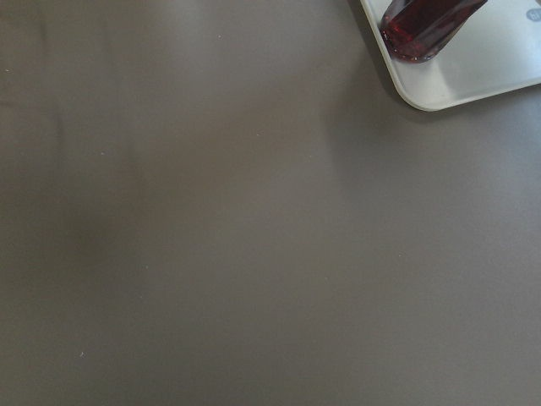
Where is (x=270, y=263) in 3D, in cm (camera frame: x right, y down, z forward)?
(0.0, 4.9, 32.8)

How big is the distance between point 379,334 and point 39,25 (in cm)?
39.5

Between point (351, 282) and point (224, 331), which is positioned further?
point (351, 282)

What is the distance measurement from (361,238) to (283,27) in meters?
0.213

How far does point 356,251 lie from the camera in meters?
0.342

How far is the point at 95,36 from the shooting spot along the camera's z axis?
1.136 feet

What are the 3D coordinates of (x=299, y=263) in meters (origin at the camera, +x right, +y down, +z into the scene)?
(0.024, 0.049, 0.332)

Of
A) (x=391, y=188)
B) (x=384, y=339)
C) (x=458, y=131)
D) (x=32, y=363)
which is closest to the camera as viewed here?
(x=32, y=363)

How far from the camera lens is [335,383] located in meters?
0.316

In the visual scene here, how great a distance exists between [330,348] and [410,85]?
258 mm

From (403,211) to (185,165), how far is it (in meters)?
0.198

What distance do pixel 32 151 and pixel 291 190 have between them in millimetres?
214

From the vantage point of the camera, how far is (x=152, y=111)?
340 millimetres

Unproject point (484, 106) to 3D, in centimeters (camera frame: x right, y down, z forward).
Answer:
(21.5, -9.9, 39.5)

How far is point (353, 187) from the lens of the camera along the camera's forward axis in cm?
35.4

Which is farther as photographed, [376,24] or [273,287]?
[376,24]

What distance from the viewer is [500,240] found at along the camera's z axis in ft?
1.199

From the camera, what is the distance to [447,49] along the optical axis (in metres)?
0.400

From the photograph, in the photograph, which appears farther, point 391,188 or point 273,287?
point 391,188

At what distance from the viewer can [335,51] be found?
38.1cm

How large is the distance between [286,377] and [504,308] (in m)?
0.206

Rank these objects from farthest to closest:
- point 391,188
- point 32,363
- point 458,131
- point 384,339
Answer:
point 458,131
point 391,188
point 384,339
point 32,363

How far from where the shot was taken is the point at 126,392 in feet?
0.956
